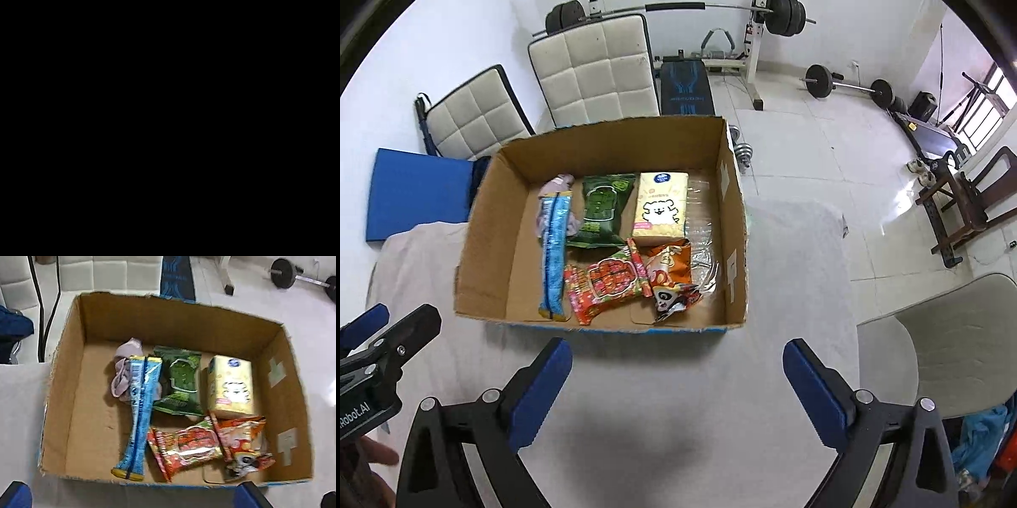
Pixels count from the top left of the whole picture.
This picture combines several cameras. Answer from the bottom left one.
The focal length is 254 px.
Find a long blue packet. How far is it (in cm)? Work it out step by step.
Location: (139, 413)
Opposite edges: (129, 480), (144, 357)
Size in the image = sqrt((144 - 129)**2 + (480 - 357)**2) = 124 px
Physical size ~ 16.6 cm
Depth = focal length * physical size / size in the image = 254 * 16.6 / 124 = 34.0 cm
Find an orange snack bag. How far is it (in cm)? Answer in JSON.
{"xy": [245, 439], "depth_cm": 31.0}
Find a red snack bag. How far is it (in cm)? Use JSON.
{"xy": [185, 449], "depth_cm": 32.9}
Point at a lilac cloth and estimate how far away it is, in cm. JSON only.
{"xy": [123, 373], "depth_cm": 35.2}
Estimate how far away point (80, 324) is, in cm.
36.7
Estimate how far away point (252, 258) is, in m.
1.746
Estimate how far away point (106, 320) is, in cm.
37.2
